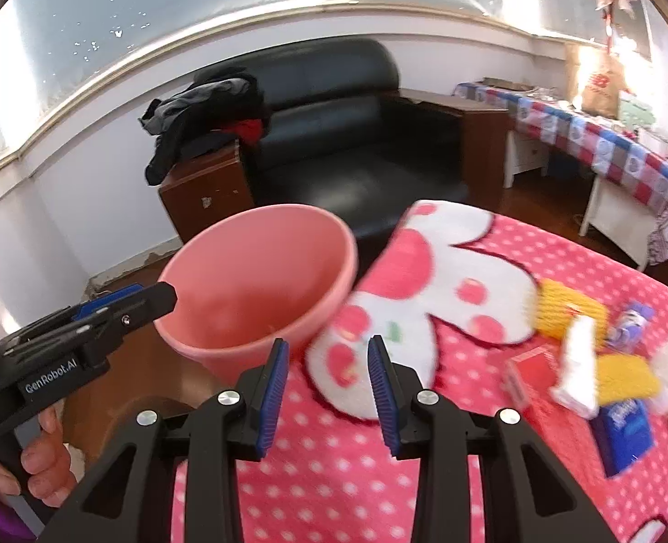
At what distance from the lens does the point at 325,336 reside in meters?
0.22

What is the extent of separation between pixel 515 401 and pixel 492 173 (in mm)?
740

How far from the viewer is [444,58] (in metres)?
1.11

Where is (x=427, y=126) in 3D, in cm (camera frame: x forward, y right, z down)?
(72.2, 28.0, -42.9)

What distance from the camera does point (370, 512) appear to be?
125mm

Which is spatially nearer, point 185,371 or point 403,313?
point 403,313

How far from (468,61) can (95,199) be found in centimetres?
215.9

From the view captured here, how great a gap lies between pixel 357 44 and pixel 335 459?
1.27 m

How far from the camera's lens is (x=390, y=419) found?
7.2cm

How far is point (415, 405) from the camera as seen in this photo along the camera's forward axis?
0.233 ft

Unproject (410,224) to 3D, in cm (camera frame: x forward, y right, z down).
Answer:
(31.2, 8.8, -5.3)

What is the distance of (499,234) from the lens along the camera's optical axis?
0.917ft

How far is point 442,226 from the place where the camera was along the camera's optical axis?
0.30 m

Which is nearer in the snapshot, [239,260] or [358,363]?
[358,363]

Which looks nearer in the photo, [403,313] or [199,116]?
[403,313]

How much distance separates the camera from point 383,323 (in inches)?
9.10

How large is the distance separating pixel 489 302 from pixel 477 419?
190 millimetres

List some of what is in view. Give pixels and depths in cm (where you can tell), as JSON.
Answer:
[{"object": "dark blue packet", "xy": [625, 433]}, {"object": "white wrapper", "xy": [579, 373]}, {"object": "yellow ridged packet", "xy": [568, 312], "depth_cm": 17.9}, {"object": "red box", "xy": [529, 373], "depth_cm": 15.0}, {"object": "small purple wrapper", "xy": [629, 325]}]
